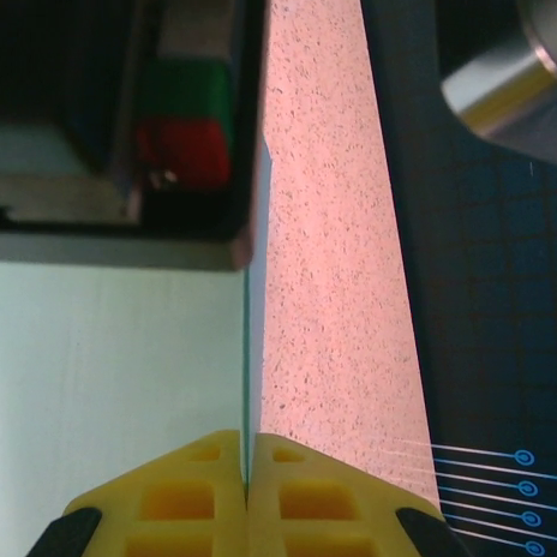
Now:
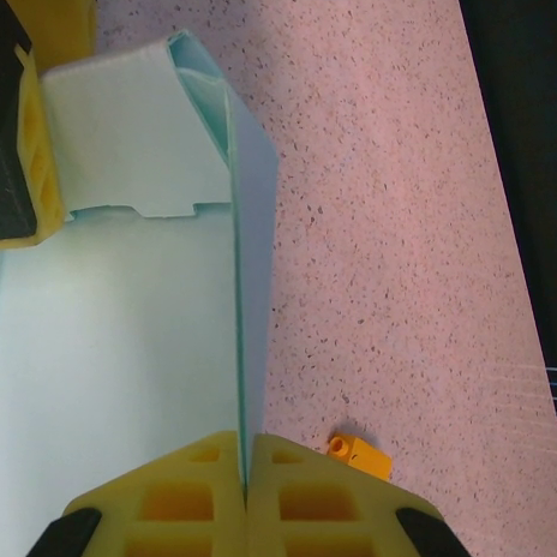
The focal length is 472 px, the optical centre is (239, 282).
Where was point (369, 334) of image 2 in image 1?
[288, 419]
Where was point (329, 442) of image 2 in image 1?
hidden
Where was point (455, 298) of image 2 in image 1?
[363, 381]
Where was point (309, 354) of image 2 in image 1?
hidden
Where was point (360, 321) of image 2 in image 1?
[282, 406]
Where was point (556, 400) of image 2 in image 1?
[438, 475]
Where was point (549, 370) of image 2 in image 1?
[433, 447]
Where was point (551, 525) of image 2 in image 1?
out of view
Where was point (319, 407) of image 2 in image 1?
hidden
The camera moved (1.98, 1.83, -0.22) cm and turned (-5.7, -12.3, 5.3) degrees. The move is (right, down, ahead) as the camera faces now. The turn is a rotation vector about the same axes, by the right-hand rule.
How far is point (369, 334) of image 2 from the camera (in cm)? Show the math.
In image 1: (288, 419)
Lens distortion: small
Corrected for the turn = (288, 419) rotated by (5.7, 12.3, -5.3) degrees = (403, 365)
Shift in x = 403 − 369 = 34 px
Pixels from centre = 403 − 239 = 164 px
Depth = (focal length × move right − pixels from centre × move ahead) / shift = (472 × 1.98 − 164 × (-0.22)) / 34 = (934.56 − (-36.08)) / 34 = 970.64 / 34 = 28.5 cm
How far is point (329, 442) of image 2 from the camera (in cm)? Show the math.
In image 1: hidden, so can't triangulate
Depth by eye ≈ 25.9 cm
